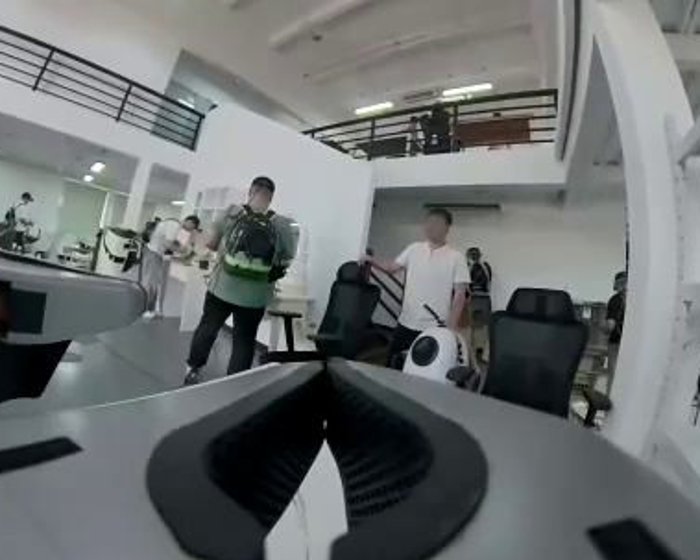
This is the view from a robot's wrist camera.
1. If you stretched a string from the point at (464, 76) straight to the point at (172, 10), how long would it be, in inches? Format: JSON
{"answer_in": 240.3}
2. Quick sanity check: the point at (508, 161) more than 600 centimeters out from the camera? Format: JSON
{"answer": false}
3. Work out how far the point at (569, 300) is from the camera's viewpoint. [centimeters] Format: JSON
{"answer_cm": 122.0}
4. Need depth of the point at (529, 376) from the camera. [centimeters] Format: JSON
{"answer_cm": 124.9}
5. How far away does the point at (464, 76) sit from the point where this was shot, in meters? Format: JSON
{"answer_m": 4.843}
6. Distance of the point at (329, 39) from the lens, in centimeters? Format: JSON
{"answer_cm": 440.2}
